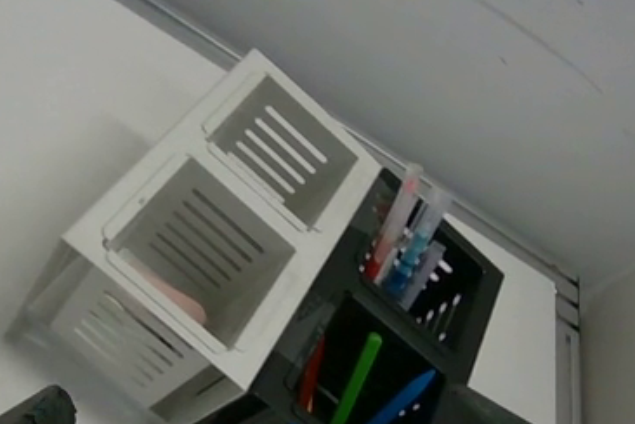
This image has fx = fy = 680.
How far should the end effector advance along its axis to be level with the black container at column 386, row 377? Answer: 14.8 cm
Am I to the right of the white container at column 205, row 245, meaning I should slide left? Answer: Yes
How far is it, along the gripper's heading, from the fingertips to the white container at column 205, row 245? Answer: 20.1 cm
What's the horizontal offset of the black container at column 386, row 377 from the tool tip in this view? Answer: Right by 7.5 cm
